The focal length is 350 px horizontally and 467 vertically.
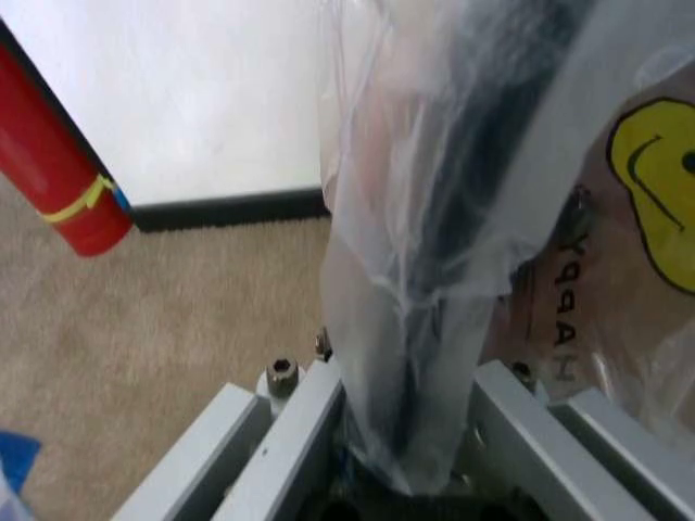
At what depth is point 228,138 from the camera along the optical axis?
1.729 ft

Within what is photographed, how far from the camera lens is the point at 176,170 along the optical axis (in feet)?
1.89

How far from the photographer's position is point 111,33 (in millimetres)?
444

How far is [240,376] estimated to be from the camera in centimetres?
48.3

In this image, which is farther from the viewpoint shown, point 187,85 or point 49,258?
point 49,258

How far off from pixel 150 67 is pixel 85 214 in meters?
0.27

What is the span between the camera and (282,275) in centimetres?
55.7

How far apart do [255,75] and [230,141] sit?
98mm

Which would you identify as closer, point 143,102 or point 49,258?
point 143,102

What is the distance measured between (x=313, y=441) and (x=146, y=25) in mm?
505

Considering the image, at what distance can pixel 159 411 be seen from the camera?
476mm

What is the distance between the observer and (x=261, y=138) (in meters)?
0.52

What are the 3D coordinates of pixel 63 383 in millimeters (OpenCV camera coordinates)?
(-421, 133, 521)

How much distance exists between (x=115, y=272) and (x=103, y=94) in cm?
23.4

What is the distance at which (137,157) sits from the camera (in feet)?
1.85

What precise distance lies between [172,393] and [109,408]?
0.09 metres

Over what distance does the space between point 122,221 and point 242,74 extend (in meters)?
0.36

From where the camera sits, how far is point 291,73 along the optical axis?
45.8cm

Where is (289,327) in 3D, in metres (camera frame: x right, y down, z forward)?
(-0.082, 0.068, 0.510)

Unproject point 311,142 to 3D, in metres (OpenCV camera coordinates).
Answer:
(-0.052, -0.135, 0.521)
